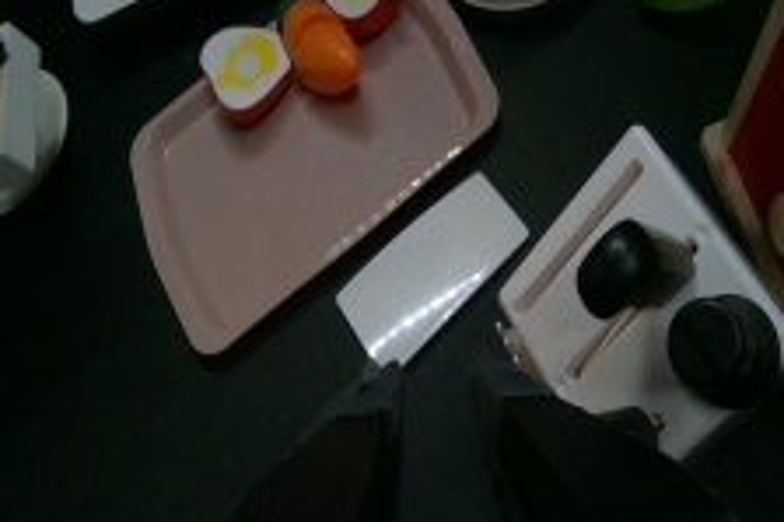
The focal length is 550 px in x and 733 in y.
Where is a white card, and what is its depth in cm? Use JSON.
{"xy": [435, 268], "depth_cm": 32.8}
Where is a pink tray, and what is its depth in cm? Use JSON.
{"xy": [306, 190], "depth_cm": 35.9}
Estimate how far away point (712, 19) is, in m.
0.35
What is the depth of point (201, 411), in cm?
32.3
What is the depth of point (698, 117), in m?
0.33
